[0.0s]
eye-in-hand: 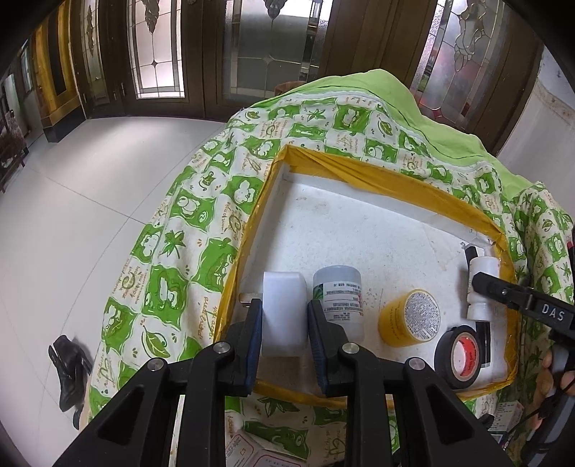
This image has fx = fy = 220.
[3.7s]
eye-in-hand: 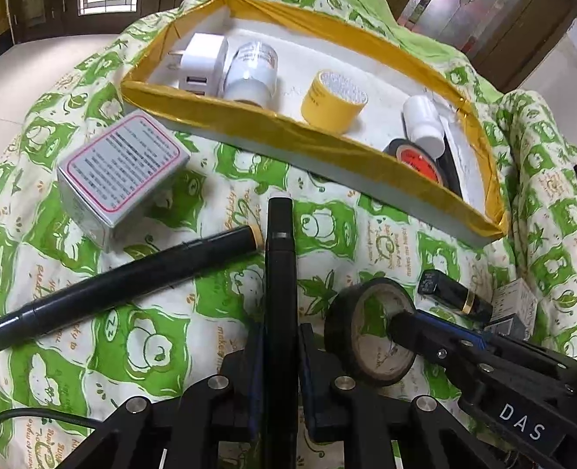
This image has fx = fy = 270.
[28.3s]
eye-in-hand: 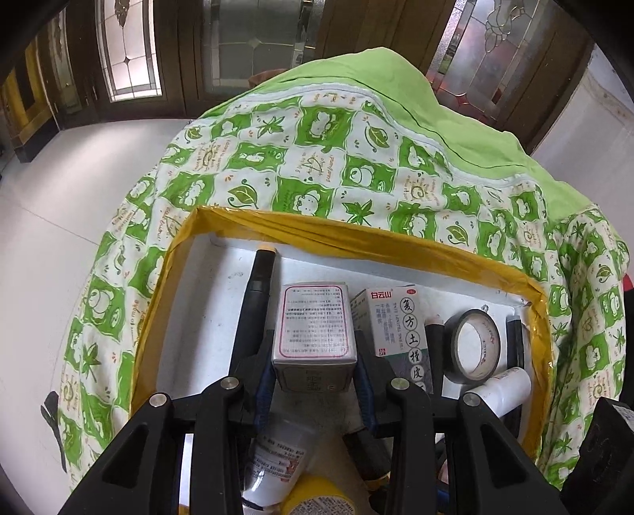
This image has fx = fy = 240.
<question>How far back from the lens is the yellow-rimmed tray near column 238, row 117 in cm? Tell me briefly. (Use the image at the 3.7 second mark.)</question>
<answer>Around 12.9 cm.</answer>
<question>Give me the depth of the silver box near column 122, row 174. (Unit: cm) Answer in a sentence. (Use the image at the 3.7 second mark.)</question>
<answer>It's 8.1 cm away.</answer>
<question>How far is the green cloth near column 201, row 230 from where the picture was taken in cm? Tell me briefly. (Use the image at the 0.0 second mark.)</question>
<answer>16.7 cm.</answer>
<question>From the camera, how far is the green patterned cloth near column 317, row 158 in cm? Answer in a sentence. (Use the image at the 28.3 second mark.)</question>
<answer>I'd estimate 18.8 cm.</answer>
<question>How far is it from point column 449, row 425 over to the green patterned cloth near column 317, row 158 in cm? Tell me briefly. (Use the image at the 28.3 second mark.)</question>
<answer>About 19.9 cm apart.</answer>
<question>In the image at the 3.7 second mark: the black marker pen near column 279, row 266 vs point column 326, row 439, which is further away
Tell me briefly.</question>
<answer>The black marker pen near column 279, row 266, I'd say.</answer>
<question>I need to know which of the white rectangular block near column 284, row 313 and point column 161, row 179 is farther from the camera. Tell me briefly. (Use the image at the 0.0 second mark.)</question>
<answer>Point column 161, row 179.</answer>
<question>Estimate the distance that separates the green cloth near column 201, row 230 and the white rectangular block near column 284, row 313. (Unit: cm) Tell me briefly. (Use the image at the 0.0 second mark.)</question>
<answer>Estimated: 9.9 cm.</answer>
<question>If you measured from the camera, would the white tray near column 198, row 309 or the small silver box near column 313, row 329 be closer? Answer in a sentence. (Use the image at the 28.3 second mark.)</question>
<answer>The small silver box is closer to the camera.</answer>
